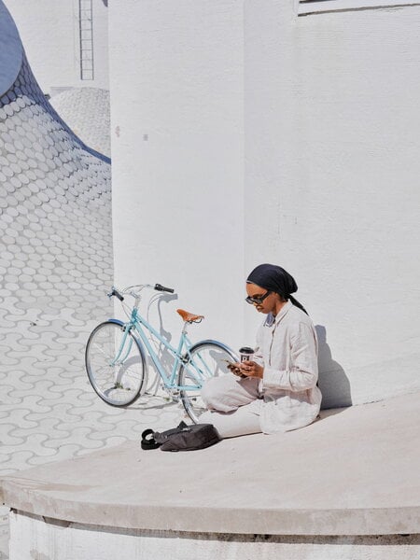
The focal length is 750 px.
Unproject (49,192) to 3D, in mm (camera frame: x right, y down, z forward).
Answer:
(-2226, -1206, 10367)

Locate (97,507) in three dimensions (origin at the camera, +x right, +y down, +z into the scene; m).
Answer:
(-0.50, 1.02, 3.35)

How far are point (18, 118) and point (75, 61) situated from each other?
14352 millimetres

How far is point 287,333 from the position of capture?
4141mm

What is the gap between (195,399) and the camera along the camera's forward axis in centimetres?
627

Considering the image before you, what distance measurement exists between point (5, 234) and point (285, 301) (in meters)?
6.13

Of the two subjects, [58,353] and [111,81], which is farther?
[58,353]

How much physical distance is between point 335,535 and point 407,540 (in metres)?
0.27

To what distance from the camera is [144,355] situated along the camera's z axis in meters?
6.36

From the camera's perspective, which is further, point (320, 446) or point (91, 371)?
point (91, 371)

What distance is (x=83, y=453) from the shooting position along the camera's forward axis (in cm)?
554

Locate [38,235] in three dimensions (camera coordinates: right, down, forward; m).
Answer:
(-2.22, -0.58, 9.74)

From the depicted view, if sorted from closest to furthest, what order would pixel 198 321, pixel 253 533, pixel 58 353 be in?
1. pixel 253 533
2. pixel 198 321
3. pixel 58 353

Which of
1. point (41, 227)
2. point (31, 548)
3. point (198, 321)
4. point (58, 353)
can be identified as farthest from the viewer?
point (41, 227)

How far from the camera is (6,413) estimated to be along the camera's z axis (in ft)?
20.8

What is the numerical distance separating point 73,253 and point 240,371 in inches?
234

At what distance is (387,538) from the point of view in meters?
2.78

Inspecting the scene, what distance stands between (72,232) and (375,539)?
7820mm

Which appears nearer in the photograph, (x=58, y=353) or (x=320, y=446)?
(x=320, y=446)

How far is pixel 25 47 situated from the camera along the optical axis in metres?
24.4

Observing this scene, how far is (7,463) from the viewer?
17.6ft

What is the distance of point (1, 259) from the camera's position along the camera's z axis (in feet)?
30.1

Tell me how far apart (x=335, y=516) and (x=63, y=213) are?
26.4 feet
